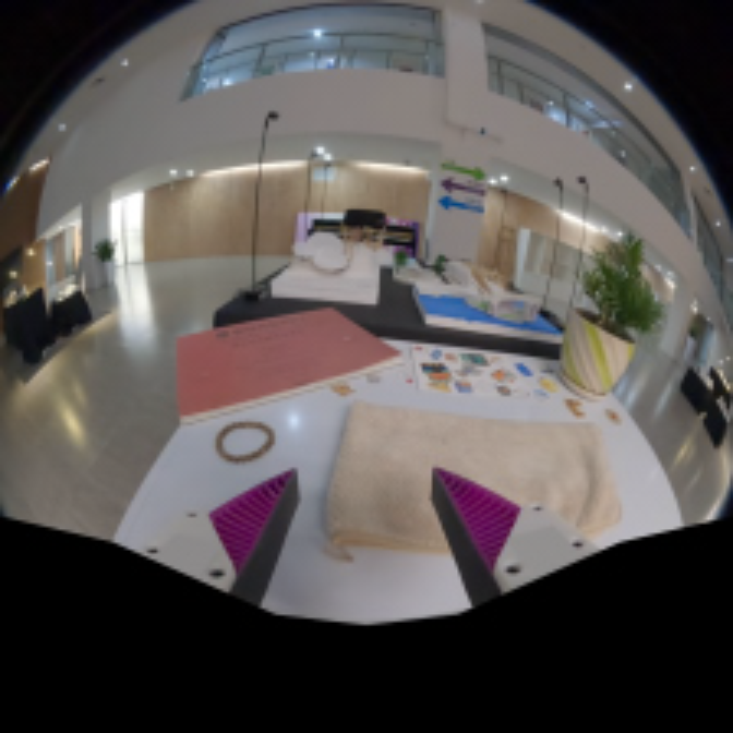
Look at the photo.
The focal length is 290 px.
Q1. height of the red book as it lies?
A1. around 16 millimetres

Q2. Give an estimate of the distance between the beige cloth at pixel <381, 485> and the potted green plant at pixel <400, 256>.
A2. around 1131 millimetres

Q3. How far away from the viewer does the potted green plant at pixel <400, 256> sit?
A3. around 1206 millimetres

